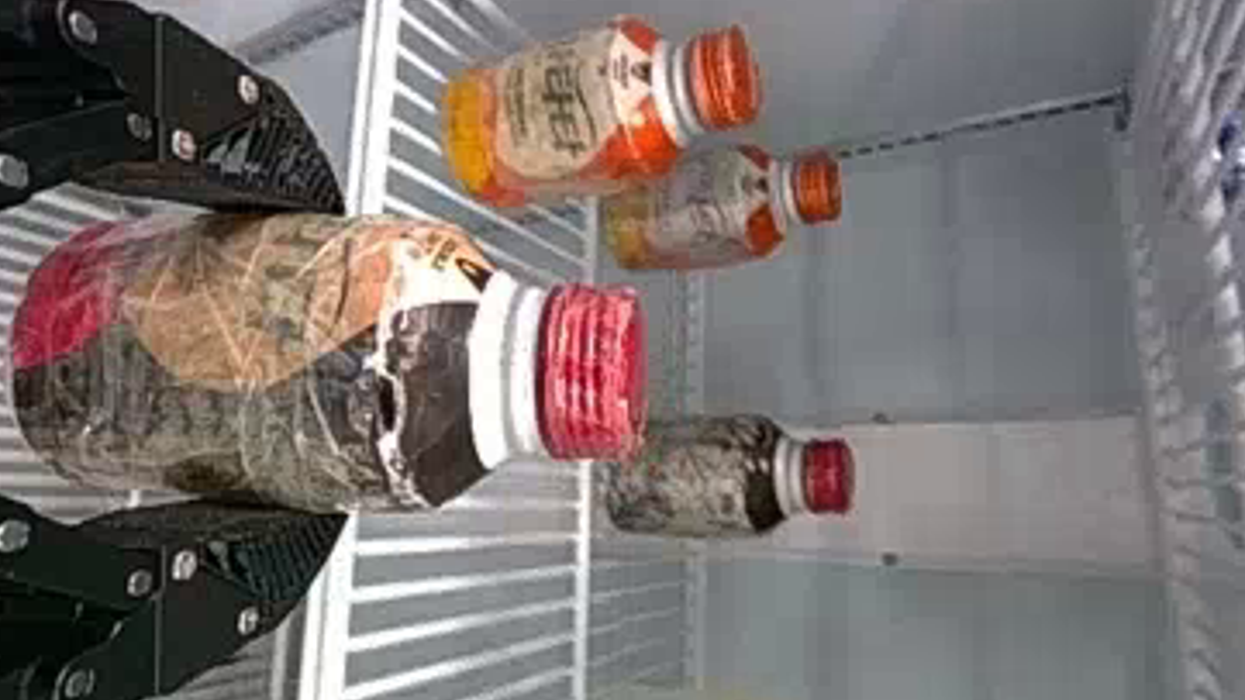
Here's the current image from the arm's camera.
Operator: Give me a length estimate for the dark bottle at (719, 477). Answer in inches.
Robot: 4.8
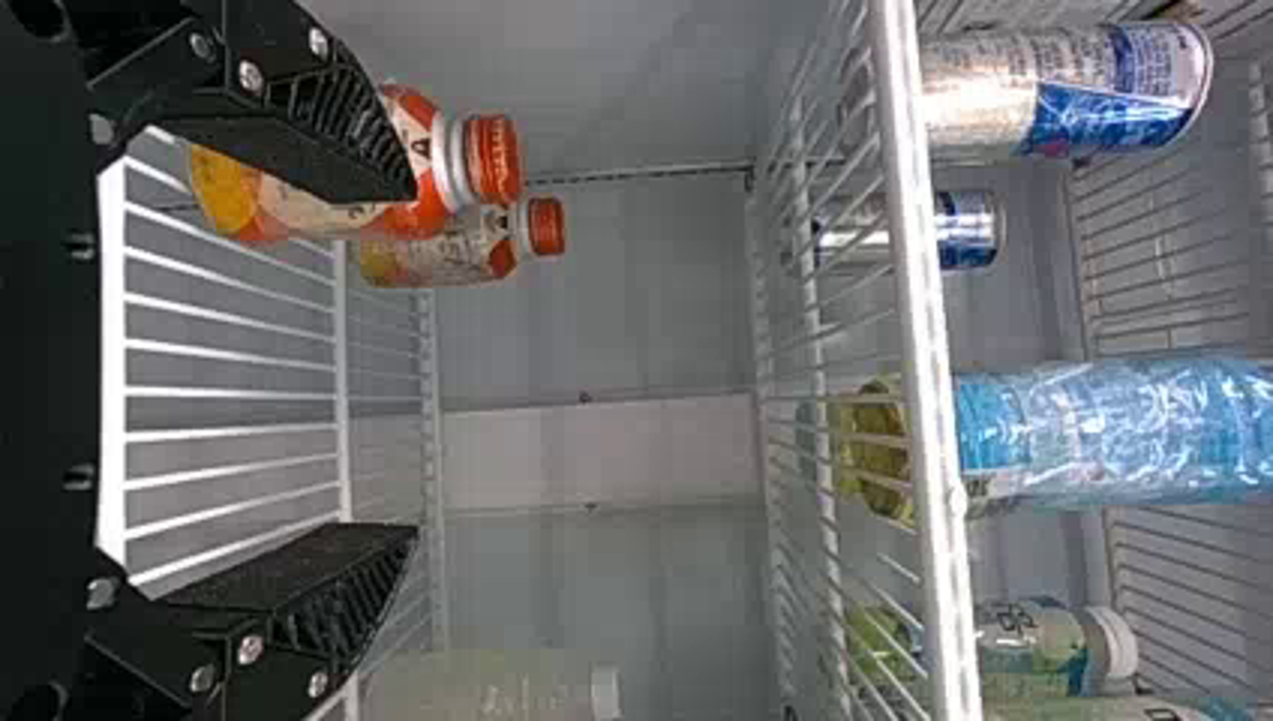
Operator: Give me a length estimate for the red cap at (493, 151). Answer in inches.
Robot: 1.4
